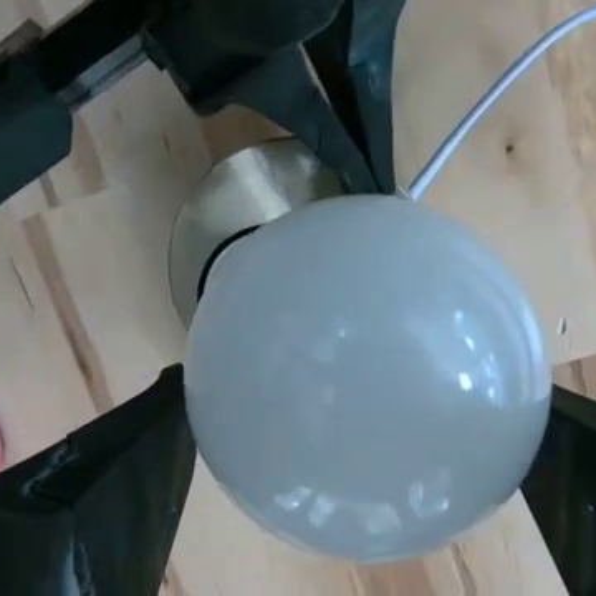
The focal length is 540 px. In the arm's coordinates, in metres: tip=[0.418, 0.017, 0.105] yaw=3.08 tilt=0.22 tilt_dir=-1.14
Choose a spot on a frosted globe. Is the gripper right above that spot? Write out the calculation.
Frosted globe: at (368, 374)
Going straight down, the gripper lands at: (353, 392)
Gap right in the picture ≈ 0.002 m
Gap up in the picture ≈ 0.013 m
Picture right, in the arm's axes = (cos(yaw), sin(yaw)) = (cos(3.08), sin(3.08)) = (-0.998, 0.062)
Picture up, in the arm's axes = (-sin(yaw), cos(yaw)) = (-0.062, -0.998)
Move = gap right * picture right + gap up * picture up = 0.002 * (-0.998, 0.062) + 0.013 * (-0.062, -0.998) = (-0.003, -0.013) m
Target = tip + move = (0.418, 0.017) + (-0.003, -0.013) = (0.415, 0.004) m
Distance to move = sqrt((-0.003)^2 + (-0.013)^2) = 0.013 m
Lined up (within 0.02 m)? 0.013 < 0.02, so yes
